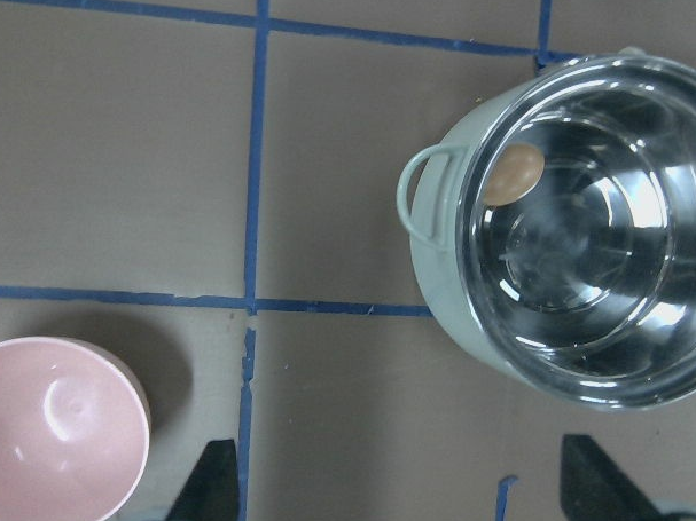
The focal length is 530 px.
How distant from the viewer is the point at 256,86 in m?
0.443

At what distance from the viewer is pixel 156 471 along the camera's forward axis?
0.456 meters

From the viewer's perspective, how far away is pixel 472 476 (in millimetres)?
488

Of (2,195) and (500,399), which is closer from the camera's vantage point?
(2,195)

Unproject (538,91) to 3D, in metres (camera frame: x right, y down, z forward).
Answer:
(0.121, -0.108, 0.336)

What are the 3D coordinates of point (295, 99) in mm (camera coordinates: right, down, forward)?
(-44, -136, 447)

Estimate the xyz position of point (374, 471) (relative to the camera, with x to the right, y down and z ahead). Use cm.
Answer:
(2.4, 19.0, 47.8)

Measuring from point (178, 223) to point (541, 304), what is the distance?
30.9 cm

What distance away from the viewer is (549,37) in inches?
18.44

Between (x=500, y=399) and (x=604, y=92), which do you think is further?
(x=500, y=399)

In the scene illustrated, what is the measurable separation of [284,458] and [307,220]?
210 mm

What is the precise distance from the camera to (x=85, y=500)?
0.412 m

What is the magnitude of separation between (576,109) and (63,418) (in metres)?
0.474

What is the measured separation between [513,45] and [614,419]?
0.358 meters

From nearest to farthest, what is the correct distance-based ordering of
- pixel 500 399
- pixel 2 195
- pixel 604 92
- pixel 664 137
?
pixel 604 92 → pixel 664 137 → pixel 2 195 → pixel 500 399

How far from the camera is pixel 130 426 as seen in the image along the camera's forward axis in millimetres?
434

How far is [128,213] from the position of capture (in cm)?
43.8

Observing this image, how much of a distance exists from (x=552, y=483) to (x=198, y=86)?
47.7cm

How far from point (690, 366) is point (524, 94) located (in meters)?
0.223

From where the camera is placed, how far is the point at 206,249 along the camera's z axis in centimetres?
44.8

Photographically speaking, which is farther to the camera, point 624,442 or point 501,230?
point 624,442

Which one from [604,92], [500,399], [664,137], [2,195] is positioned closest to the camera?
[604,92]

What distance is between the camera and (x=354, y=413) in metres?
0.472
